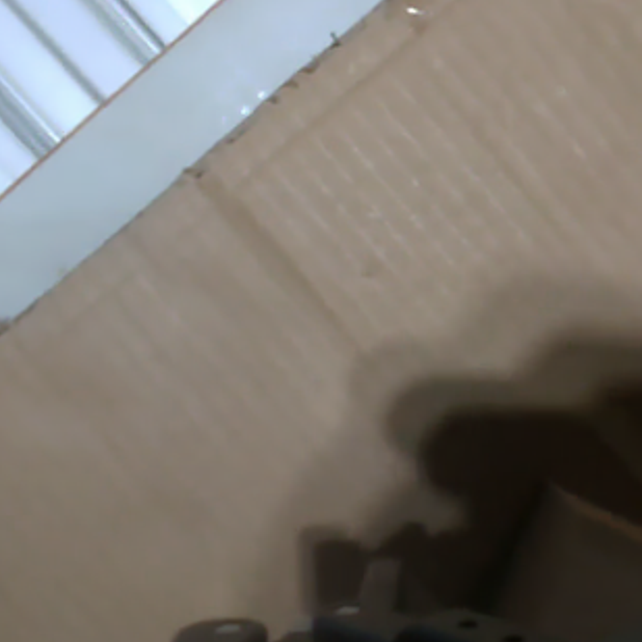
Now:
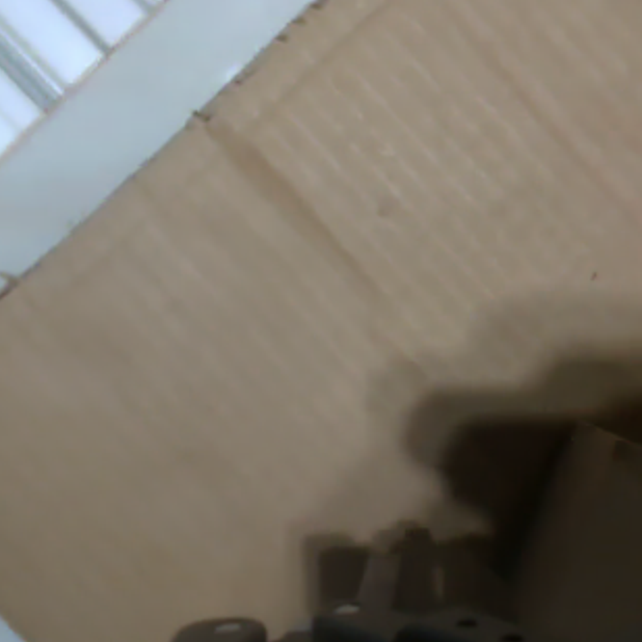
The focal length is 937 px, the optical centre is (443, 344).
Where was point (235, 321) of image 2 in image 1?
[218, 371]
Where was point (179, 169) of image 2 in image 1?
[169, 222]
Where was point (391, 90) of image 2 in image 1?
[379, 154]
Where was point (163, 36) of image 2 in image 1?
[157, 90]
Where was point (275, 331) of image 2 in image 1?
[256, 383]
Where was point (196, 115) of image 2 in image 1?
[187, 171]
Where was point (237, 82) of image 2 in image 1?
[230, 140]
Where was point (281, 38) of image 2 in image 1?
[272, 100]
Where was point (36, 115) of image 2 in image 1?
[31, 162]
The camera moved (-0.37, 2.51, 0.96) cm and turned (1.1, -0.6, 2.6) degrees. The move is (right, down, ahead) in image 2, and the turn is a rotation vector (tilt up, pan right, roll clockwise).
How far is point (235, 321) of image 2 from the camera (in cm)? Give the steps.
In image 1: (218, 371)
Lens distortion: small
Without the rotation = (218, 371) rotated by (-1.1, 0.6, -2.6) degrees = (230, 399)
Shift in y = 399 - 321 = 78 px
Pixels from centre = 399 - 344 = 55 px
Depth = (focal length * move down - pixels from centre * move ahead) / shift = (937 * 2.51 - 55 * 0.96) / 78 = (2351.87 - 52.8) / 78 = 2299.07 / 78 = 29.5 cm
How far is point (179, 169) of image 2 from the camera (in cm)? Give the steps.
In image 1: (169, 222)
Lens distortion: small
Without the rotation = (169, 222) rotated by (-1.1, 0.6, -2.6) degrees = (175, 253)
Shift in y = 253 - 169 = 84 px
Pixels from centre = 253 - 344 = -91 px
Depth = (focal length * move down - pixels from centre * move ahead) / shift = (937 * 2.51 - (-91) * 0.96) / 84 = (2351.87 - (-87.36)) / 84 = 2439.23 / 84 = 29.0 cm
